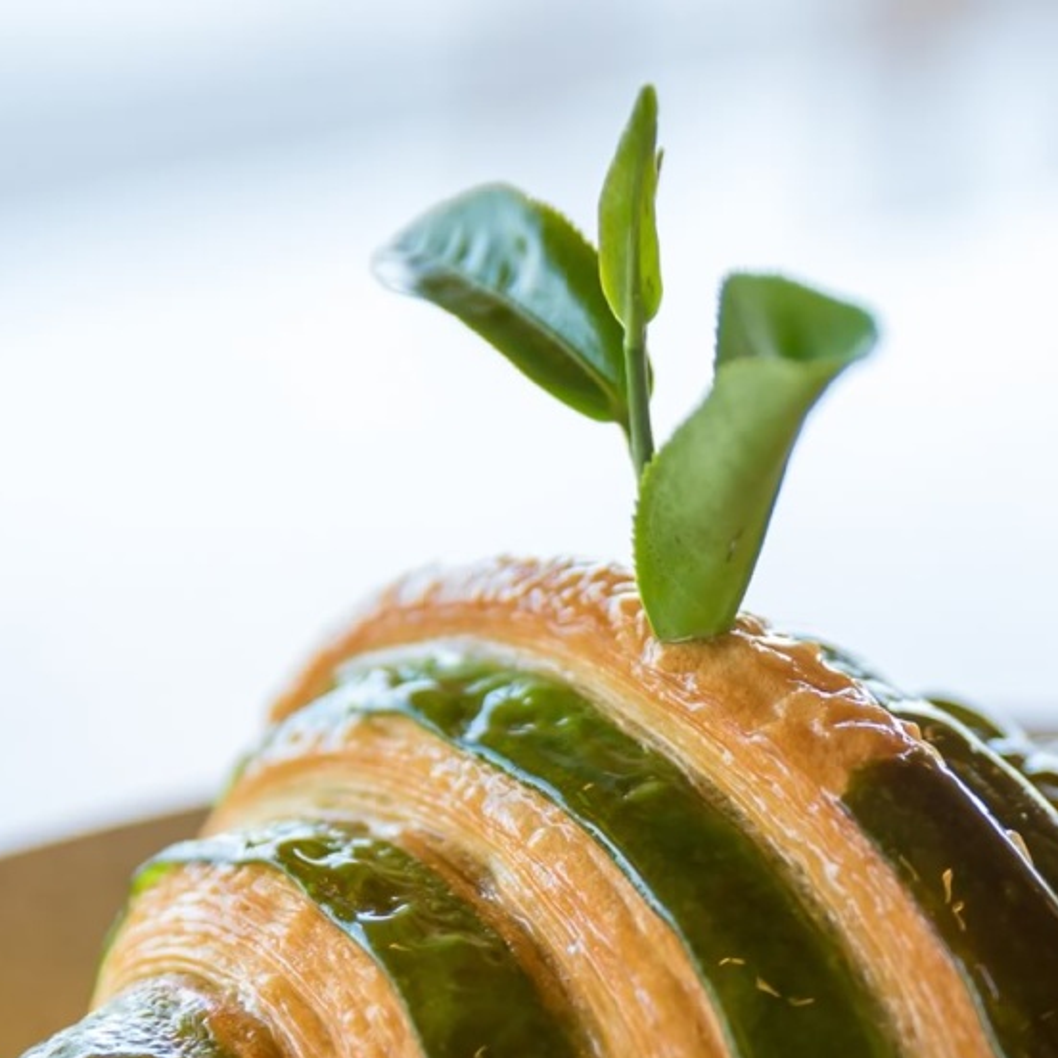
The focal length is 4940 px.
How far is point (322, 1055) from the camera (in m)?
0.446
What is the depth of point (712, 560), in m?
0.447
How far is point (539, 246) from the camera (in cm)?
45.7
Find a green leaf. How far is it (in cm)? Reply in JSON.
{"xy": [635, 265], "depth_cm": 44.8}
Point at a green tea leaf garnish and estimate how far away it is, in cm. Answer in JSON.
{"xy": [612, 363], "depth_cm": 45.6}
